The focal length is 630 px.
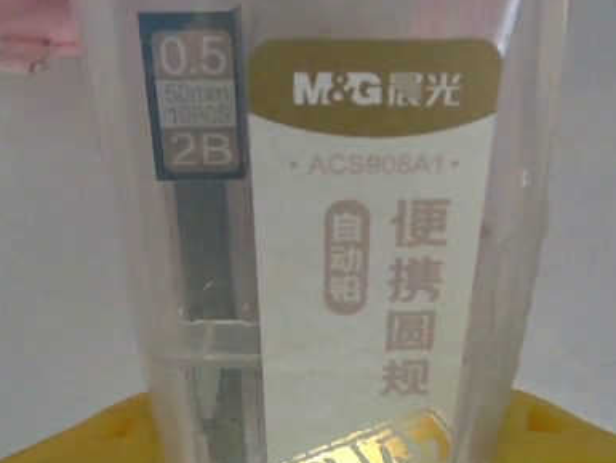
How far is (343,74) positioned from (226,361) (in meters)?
0.04

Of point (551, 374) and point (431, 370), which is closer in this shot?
point (431, 370)

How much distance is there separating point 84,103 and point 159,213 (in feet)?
0.53

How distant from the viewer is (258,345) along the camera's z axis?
0.243 feet

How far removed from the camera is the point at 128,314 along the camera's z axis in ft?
0.74

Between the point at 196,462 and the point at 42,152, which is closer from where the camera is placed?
the point at 196,462

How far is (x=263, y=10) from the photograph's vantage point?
6.4 cm

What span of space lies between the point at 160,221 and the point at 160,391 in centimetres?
2.4

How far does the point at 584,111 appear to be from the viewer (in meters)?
0.31

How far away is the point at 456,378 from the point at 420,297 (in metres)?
0.01

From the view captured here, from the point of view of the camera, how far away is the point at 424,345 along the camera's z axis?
7.4 centimetres

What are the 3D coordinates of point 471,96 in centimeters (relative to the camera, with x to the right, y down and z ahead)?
(1.6, -1.3, 6.2)

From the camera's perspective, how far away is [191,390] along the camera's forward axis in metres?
0.08

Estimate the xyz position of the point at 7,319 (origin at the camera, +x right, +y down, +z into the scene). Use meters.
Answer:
(-0.100, 0.029, 0.211)

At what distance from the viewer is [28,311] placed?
21.3 centimetres

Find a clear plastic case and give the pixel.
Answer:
(319, 217)

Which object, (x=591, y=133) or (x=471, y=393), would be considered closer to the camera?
(x=471, y=393)

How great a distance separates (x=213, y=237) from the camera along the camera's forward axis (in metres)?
0.07
